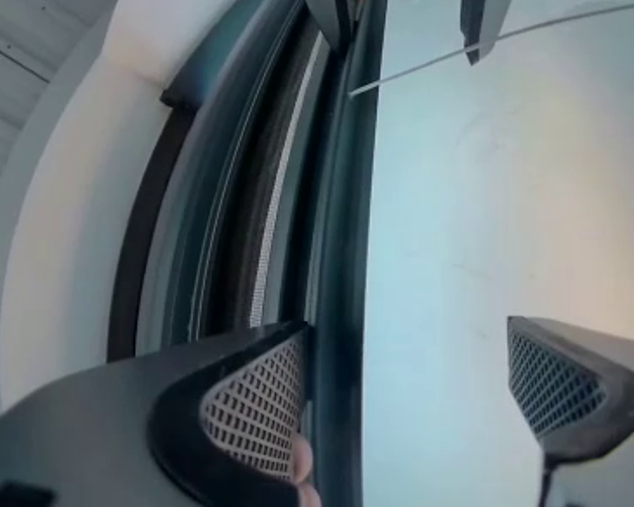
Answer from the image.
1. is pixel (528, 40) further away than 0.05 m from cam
yes
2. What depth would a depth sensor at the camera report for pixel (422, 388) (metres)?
around 0.140 m
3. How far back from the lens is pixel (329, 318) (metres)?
around 0.097 m
